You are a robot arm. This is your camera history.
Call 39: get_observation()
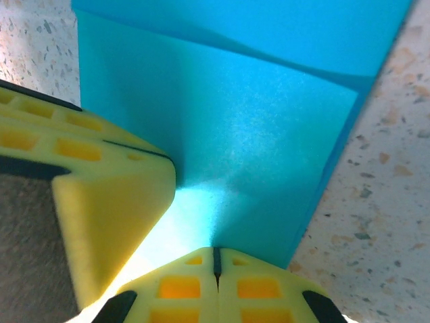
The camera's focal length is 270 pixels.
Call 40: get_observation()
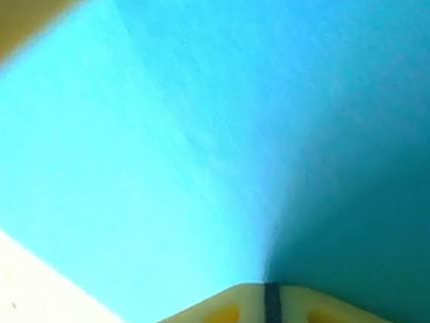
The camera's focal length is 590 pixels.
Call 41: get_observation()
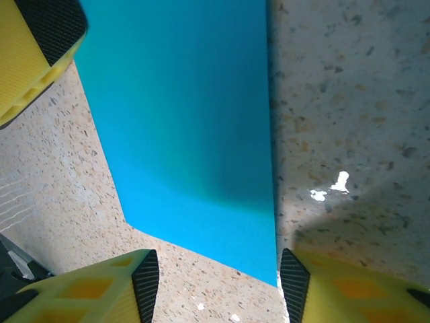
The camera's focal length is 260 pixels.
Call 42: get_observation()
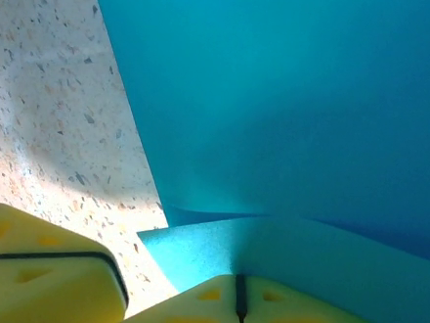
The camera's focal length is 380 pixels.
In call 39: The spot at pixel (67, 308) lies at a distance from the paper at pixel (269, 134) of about 2.4 inches.
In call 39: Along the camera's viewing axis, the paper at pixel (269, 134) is 2.6 inches out.
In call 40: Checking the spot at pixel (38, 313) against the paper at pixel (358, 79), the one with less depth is the paper at pixel (358, 79).
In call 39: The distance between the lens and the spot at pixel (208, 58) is 2.7 inches.
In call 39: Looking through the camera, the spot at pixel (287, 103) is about 2.5 inches away.
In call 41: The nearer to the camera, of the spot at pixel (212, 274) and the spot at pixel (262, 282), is the spot at pixel (262, 282).
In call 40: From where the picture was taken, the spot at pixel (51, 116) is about 4.3 inches away.
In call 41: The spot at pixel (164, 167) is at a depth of 4.6 inches.
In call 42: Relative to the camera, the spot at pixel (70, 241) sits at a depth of 3.2 inches.
